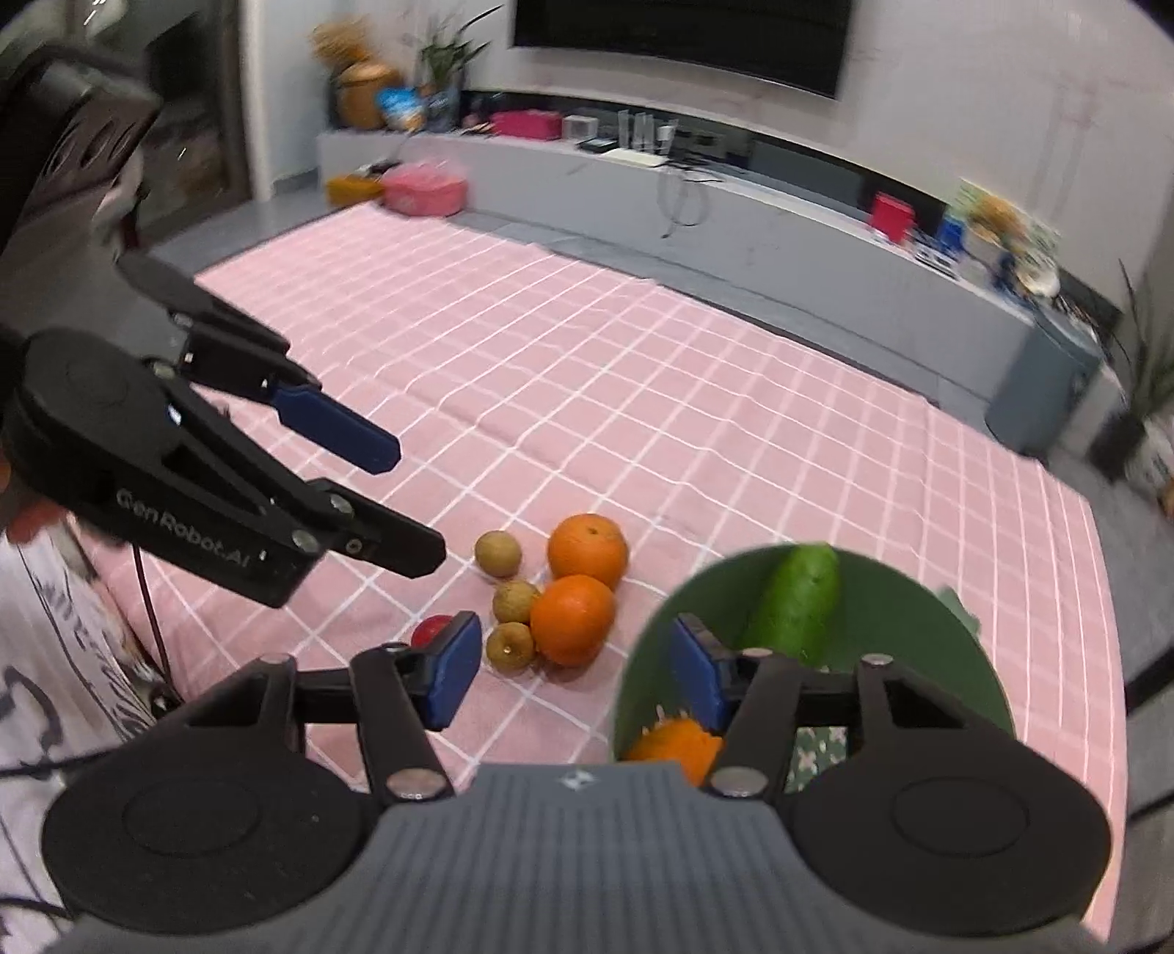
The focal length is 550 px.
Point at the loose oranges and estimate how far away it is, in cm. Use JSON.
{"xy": [573, 618], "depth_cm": 25.6}
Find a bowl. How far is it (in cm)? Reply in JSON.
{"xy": [646, 661], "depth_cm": 21.4}
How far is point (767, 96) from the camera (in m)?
1.352
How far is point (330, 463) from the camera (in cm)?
36.4
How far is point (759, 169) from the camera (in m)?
1.550
